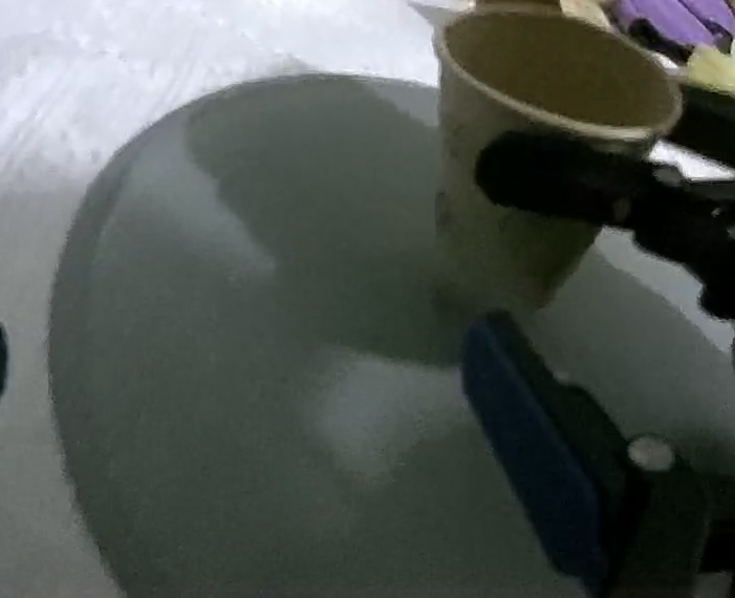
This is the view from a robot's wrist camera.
The estimated depth of the spot at (388, 492) from the camera is 18 centimetres.
In terms of distance to the camera, between the spot at (423, 222) and the spot at (703, 2) the larger belongs to the spot at (703, 2).
The spot at (731, 405) sits 26 centimetres from the camera.
Comparing the spot at (256, 591) with the spot at (473, 329), the nearer to the camera is the spot at (473, 329).
In the real scene, the spot at (731, 405) and the spot at (388, 492) are separated by 18 centimetres, point to point.
